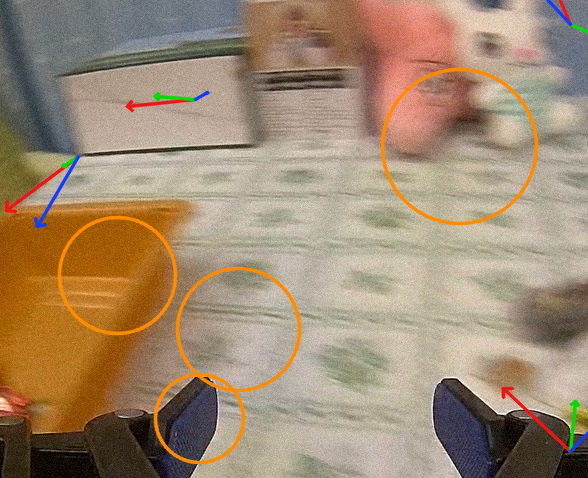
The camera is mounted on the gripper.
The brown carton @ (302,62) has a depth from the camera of sixty-three centimetres.
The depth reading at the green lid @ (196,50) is sixty-seven centimetres.
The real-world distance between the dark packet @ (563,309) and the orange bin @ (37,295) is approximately forty-five centimetres.
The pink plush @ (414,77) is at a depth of sixty-one centimetres.
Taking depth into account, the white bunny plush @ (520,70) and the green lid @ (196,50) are forty centimetres apart.
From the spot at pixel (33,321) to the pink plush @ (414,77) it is forty-eight centimetres.
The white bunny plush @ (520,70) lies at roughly fifty-five centimetres from the camera.
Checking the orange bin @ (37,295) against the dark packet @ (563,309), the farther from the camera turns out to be the orange bin.
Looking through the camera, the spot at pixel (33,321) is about forty-four centimetres away.
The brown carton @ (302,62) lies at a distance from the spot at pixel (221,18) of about forty-four centimetres.
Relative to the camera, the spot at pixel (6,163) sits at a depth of one hundred twenty-five centimetres.
